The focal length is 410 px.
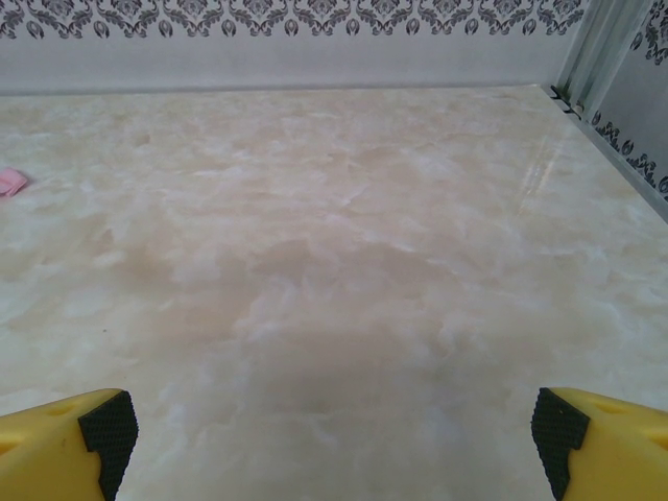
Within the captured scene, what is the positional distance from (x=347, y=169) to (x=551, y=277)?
156 millimetres

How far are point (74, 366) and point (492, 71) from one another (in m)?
0.454

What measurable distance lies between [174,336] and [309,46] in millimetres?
323

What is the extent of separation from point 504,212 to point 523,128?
0.400 ft

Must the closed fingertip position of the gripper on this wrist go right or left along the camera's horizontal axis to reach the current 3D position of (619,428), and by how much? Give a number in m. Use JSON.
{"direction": "right", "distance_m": 0.049}

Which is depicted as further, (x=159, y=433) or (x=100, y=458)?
(x=159, y=433)

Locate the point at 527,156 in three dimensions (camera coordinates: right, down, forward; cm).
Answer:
(15.4, -7.9, 32.6)

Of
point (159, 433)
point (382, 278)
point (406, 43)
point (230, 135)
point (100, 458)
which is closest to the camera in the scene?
point (100, 458)

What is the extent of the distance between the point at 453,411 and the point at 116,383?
0.507ft

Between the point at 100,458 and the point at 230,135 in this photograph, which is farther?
the point at 230,135

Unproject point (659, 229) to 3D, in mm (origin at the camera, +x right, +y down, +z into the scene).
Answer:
(216, -17, 270)

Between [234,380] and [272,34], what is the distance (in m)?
0.342

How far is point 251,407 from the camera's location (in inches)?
7.17

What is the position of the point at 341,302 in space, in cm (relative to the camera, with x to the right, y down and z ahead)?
(0.4, 2.6, 22.3)

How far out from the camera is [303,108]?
14.57 inches

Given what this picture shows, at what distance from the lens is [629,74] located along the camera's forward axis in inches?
15.41

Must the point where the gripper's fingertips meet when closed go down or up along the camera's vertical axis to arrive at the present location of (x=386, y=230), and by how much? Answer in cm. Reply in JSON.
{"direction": "up", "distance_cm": 5.1}

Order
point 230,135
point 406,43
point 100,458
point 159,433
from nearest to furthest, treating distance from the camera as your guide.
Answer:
point 100,458, point 159,433, point 230,135, point 406,43

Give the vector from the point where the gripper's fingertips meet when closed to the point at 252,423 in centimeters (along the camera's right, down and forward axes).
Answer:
(-3.6, 3.8, 8.4)

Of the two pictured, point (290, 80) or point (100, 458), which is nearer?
point (100, 458)

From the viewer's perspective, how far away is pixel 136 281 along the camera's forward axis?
0.230 meters

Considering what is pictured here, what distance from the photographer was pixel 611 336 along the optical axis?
0.693 ft

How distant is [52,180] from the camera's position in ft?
0.956

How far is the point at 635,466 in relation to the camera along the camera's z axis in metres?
0.064

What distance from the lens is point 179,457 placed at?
167mm

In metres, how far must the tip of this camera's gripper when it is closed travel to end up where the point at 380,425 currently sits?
0.095

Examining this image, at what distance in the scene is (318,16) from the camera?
389 mm
